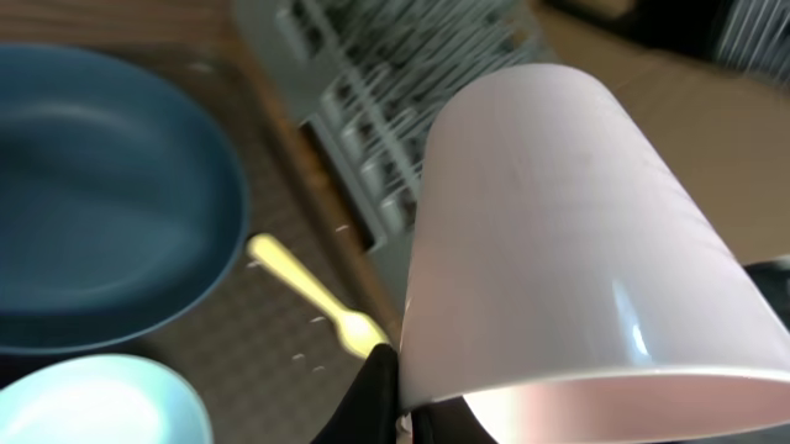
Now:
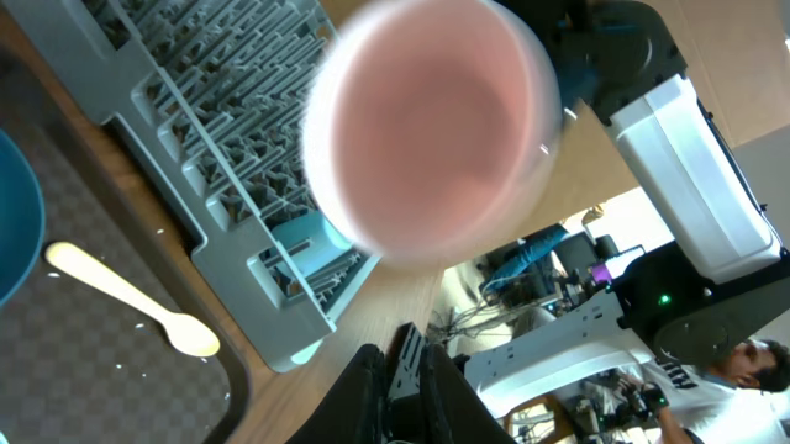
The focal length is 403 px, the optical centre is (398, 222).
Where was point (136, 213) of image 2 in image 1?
[321, 211]
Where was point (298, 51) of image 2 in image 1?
[482, 41]
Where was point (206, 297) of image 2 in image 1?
[377, 297]
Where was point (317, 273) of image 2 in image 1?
hidden
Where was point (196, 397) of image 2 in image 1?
hidden
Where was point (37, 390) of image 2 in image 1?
[236, 367]
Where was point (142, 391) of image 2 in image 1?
[315, 383]
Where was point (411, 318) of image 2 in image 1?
hidden
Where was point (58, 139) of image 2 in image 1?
[266, 142]
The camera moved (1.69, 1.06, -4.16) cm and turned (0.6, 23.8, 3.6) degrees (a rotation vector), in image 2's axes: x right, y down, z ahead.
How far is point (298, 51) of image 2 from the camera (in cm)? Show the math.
Same point in image 1: (482, 41)
Lens distortion: small
Without the rotation = (482, 41) rotated by (-0.6, -23.8, -3.6) degrees = (301, 45)
Shift in y = 45 - 51 = -6 px, too small to triangulate
Depth by eye ≈ 66.1 cm
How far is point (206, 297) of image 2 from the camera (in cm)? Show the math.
Same point in image 1: (377, 297)
Lens distortion: small
Without the rotation = (377, 297) rotated by (-0.6, -23.8, -3.6) degrees = (200, 317)
Shift in y = 317 - 297 = 20 px
Pixels from centre = 317 - 222 = 95 px
Depth = (focal length · move down - pixels from centre · move ahead) / shift = (403 · 1.06 - 95 · (-4.16)) / 20 = (427.18 - (-395.2)) / 20 = 822.38 / 20 = 41.1 cm
